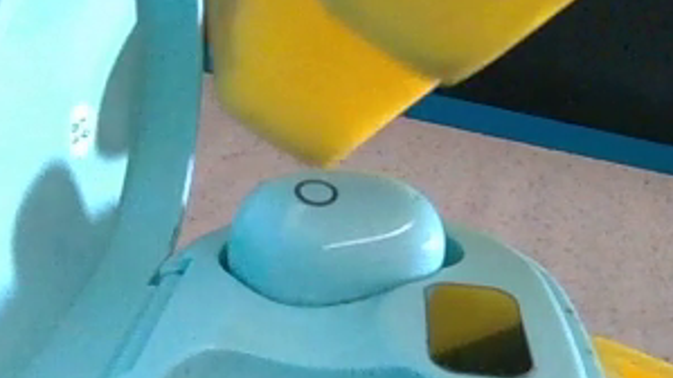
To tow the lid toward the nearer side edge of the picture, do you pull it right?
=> no
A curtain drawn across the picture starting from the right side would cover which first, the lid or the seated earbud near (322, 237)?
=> the seated earbud
